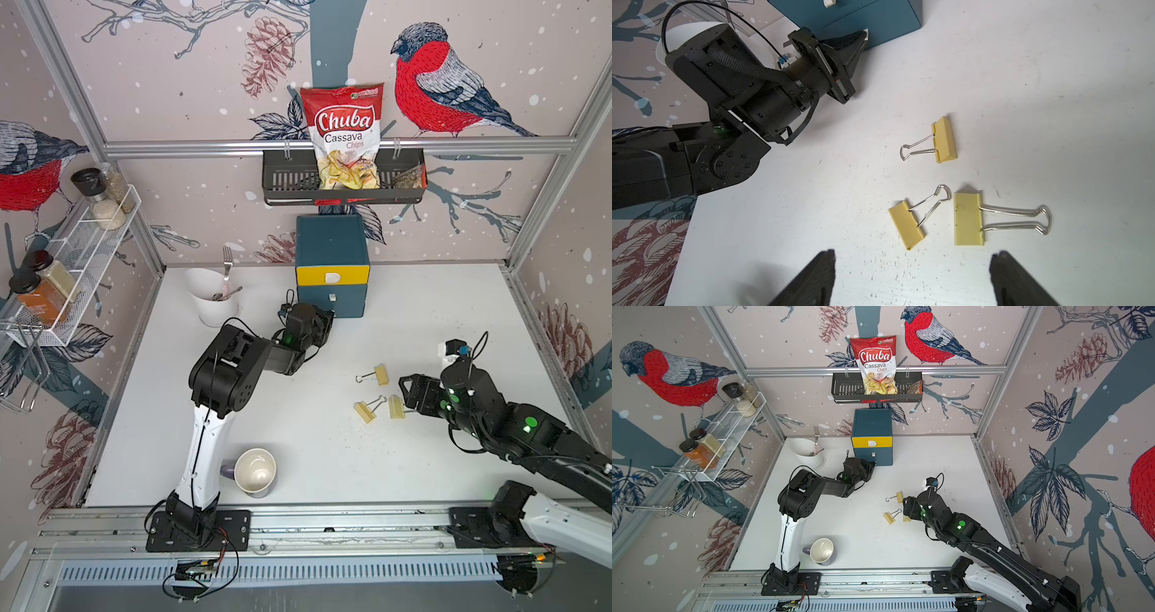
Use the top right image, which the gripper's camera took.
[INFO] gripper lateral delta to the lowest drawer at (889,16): 3.7 centimeters to the left
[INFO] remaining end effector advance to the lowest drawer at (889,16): 31.9 centimeters
